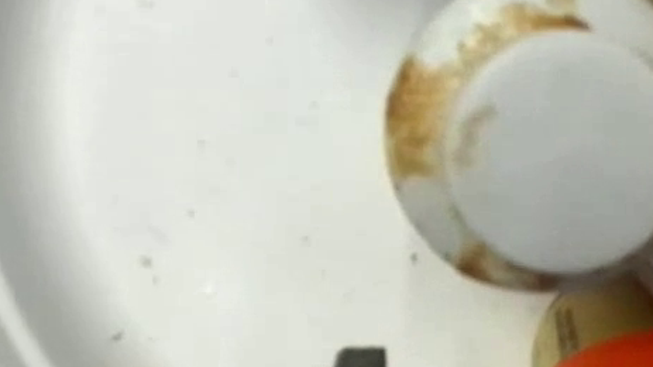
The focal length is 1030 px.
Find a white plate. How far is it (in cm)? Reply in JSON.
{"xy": [120, 57], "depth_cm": 20.0}
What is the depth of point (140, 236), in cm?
20.7
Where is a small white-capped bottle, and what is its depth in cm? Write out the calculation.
Pixel: (546, 103)
Edges: (437, 253), (648, 3)
Apparent size = sqrt((648 - 437)^2 + (253 - 3)^2) = 327 px
Real size ≈ 3.8 cm
Depth = focal length * real size / apparent size = 1030 * 3.8 / 327 = 12.0 cm
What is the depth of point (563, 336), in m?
0.179
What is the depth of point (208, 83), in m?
0.201
